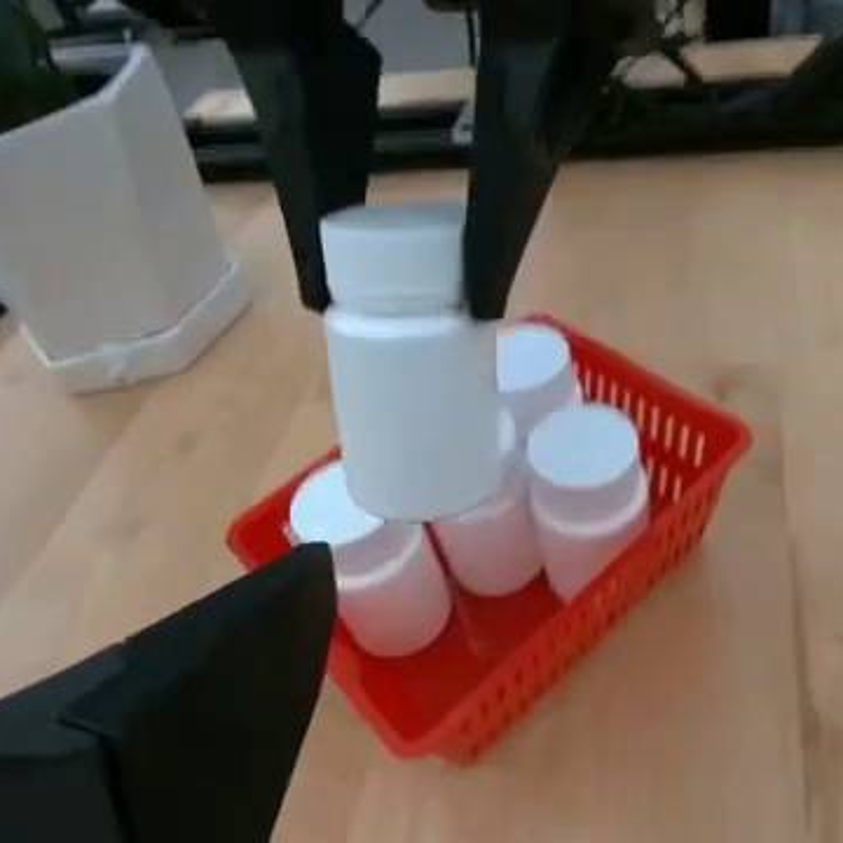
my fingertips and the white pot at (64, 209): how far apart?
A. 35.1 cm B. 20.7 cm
A. 35.1 cm
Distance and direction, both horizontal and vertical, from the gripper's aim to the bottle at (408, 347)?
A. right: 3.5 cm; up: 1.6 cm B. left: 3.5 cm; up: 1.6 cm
B. left: 3.5 cm; up: 1.6 cm
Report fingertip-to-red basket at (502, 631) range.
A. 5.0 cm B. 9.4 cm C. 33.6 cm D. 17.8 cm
D. 17.8 cm
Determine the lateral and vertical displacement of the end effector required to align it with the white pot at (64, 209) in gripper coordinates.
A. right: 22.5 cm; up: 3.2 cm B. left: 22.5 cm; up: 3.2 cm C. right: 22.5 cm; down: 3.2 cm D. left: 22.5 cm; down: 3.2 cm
B. left: 22.5 cm; up: 3.2 cm
